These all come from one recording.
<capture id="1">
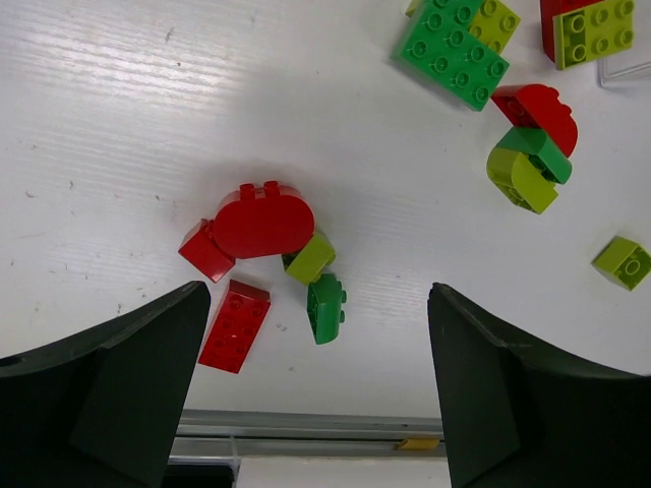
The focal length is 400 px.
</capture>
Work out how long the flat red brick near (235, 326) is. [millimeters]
I make the flat red brick near (235, 326) about 66 mm.

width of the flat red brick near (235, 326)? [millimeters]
Looks like 31 mm.

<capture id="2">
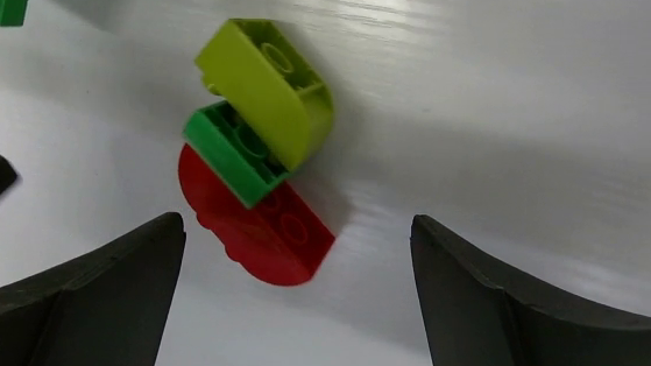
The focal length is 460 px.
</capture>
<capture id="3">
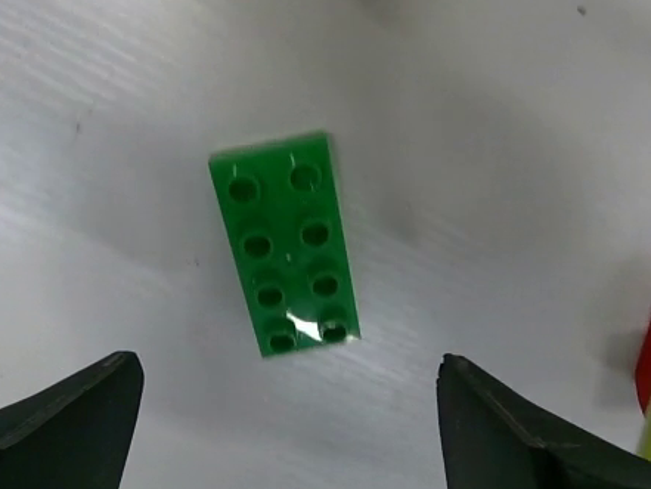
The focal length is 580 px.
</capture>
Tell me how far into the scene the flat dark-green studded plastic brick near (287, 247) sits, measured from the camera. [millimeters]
Its depth is about 161 mm.

